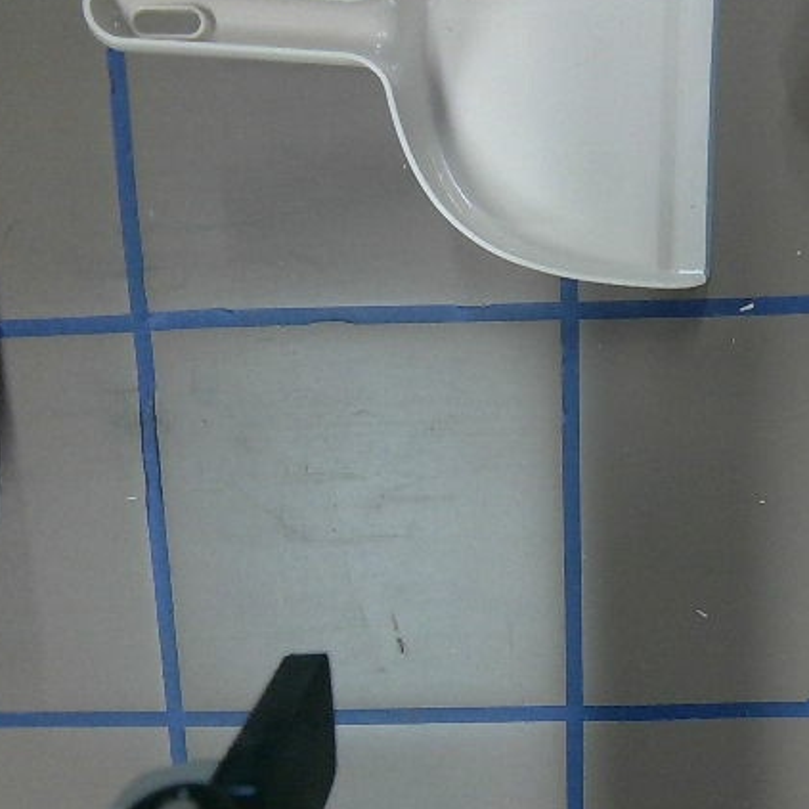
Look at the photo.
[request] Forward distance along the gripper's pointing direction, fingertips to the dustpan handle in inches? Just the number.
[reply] 10.9
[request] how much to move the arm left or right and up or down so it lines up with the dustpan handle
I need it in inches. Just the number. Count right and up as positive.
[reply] (-5.6, 6.8)
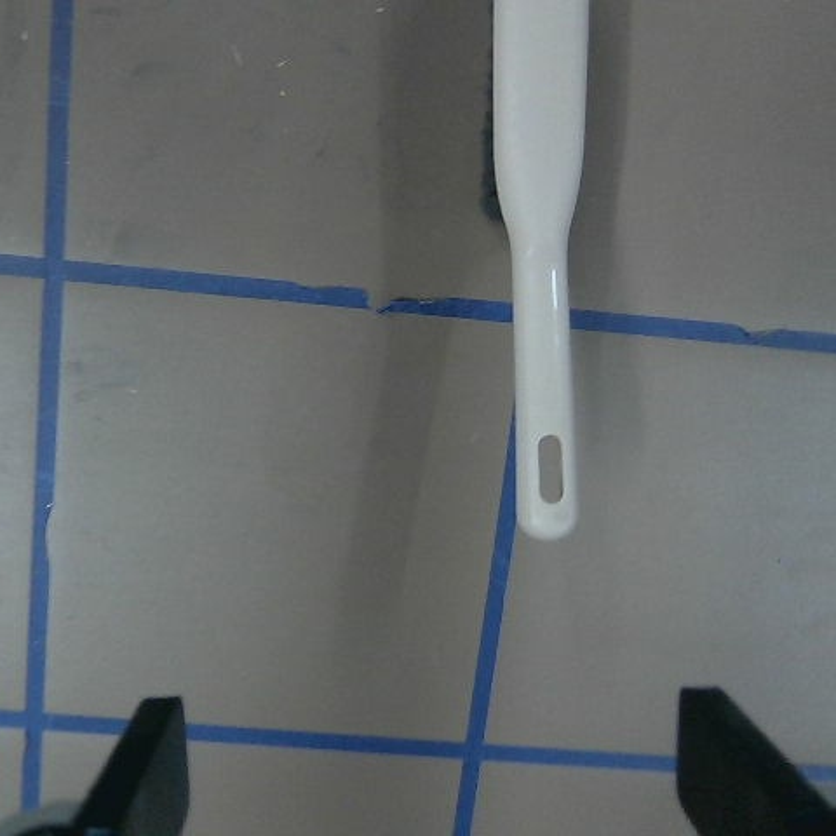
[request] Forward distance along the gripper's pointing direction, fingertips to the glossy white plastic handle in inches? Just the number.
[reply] 7.6
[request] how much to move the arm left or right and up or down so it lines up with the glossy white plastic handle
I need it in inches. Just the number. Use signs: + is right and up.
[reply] (2.2, 7.8)
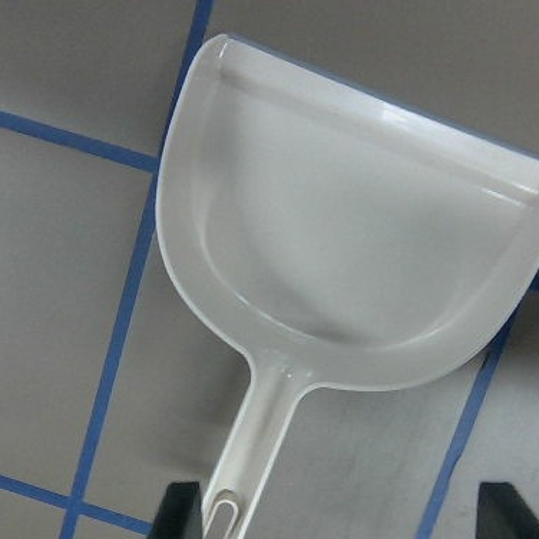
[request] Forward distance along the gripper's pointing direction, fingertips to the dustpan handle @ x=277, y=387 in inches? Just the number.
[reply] 8.5
